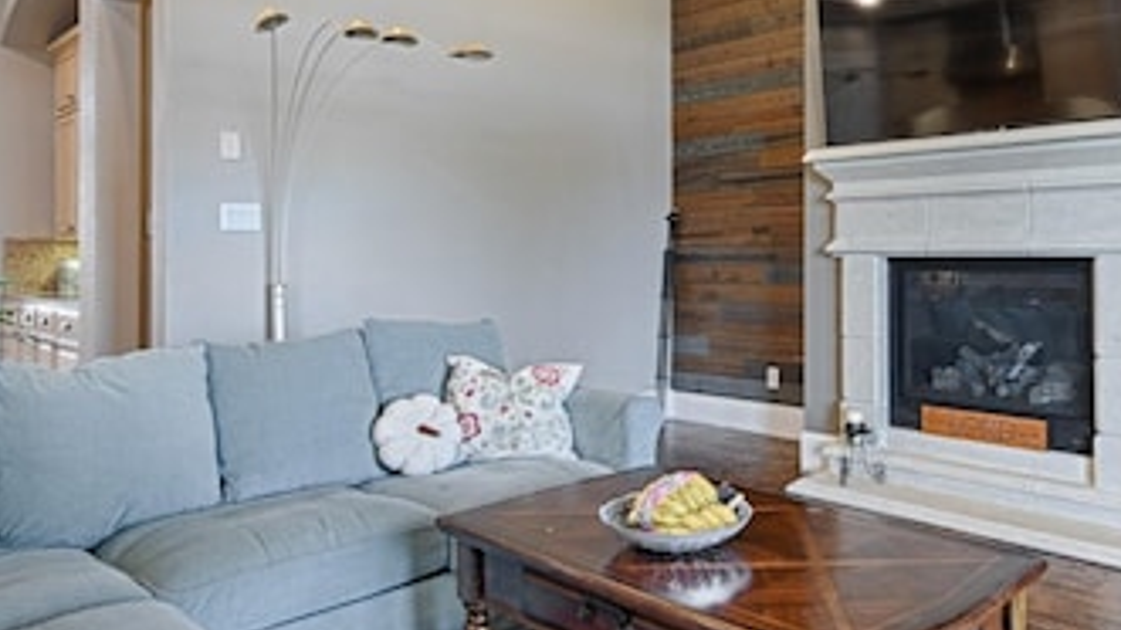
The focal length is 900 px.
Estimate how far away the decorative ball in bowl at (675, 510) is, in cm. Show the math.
Edge pixels: (599, 518), (753, 509)
Real size ≈ 31.2 cm
Apparent size = √((753 - 599)² + (518 - 509)²) = 154 px
Depth = focal length × real size / apparent size = 900 × 31.2 / 154 = 182.3 cm
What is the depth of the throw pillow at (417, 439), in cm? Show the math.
Edge pixels: (370, 434), (464, 434)
Real size ≈ 29.2 cm
Apparent size = 464 - 370 = 94 px
Depth = focal length × real size / apparent size = 900 × 29.2 / 94 = 279.6 cm
